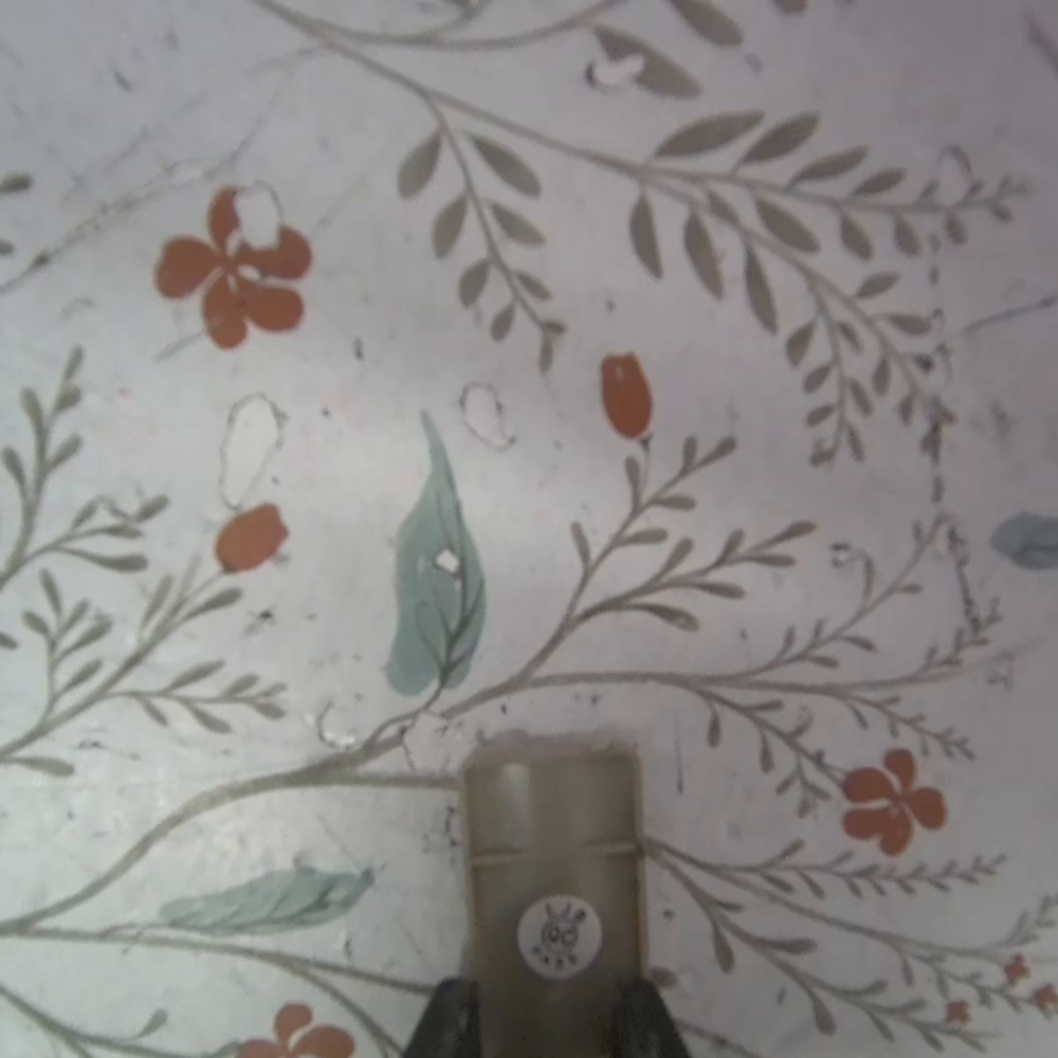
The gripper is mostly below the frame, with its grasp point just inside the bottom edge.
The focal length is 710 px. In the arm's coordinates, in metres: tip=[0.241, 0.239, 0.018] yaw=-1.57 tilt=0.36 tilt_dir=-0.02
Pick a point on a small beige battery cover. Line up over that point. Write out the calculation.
Small beige battery cover: at (552, 858)
Where the gripper would land: (538, 1018)
Offset right in the image ≈ 0.002 m
Offset up in the image ≈ 0.021 m
Image right, in the arm's axes = (cos(yaw), sin(yaw)) = (cos(-1.57), sin(-1.57)) = (0.001, -1.000)
Image up, in the arm's axes = (-sin(yaw), cos(yaw)) = (1.000, 0.001)
Move = offset right * image right + offset up * image up = 0.002 * (0.001, -1.000) + 0.021 * (1.000, 0.001) = (0.021, -0.002) m
Goal = tip + move = (0.241, 0.239) + (0.021, -0.002) = (0.262, 0.237) m
Distance to move = sqrt(0.021^2 + (-0.002)^2) = 0.021 m
Lined up before moving (within 0.02 m)? 0.021 >= 0.02, so no
